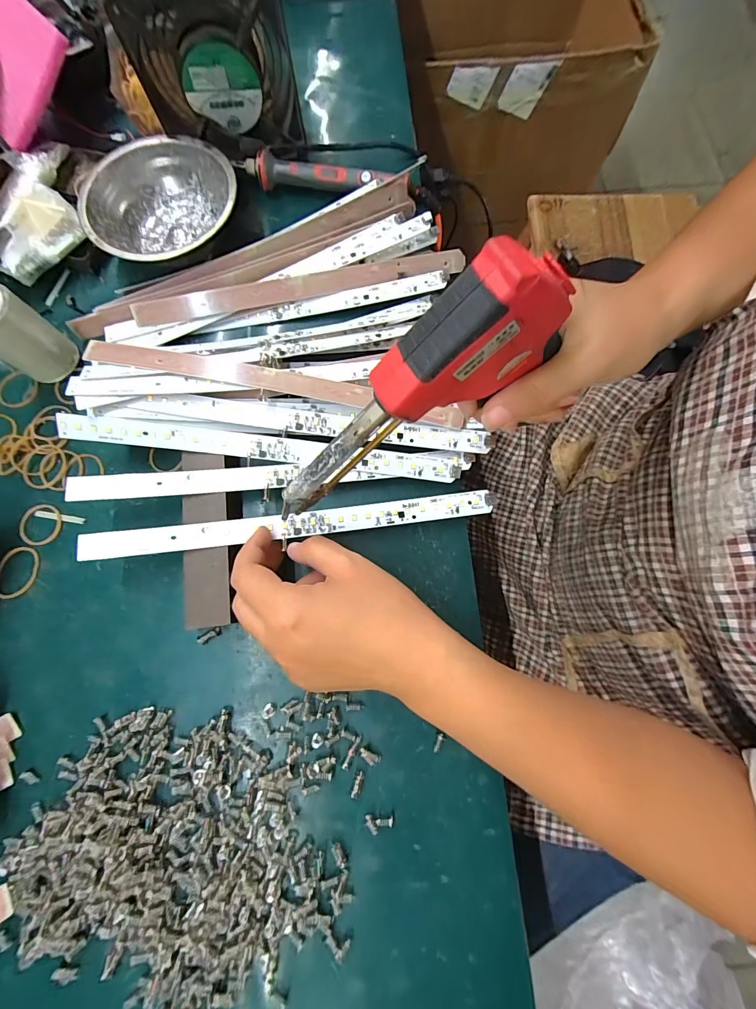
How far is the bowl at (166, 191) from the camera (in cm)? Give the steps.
Endpoints: (77, 198), (236, 198)
True size: about 13.9 cm
Size in pixels = 236 - 77 = 159 px
Focal length: about 390 px
Depth = focal length * true size / size in pixels = 390 * 13.9 / 159 = 34.1 cm
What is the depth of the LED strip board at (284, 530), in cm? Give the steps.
Endpoints: (76, 548), (491, 503)
True size: about 29.5 cm
Size in pixels = sqrt((491 - 76)^2 + (548 - 503)^2) = 417 px
Depth = focal length * true size / size in pixels = 390 * 29.5 / 417 = 27.6 cm
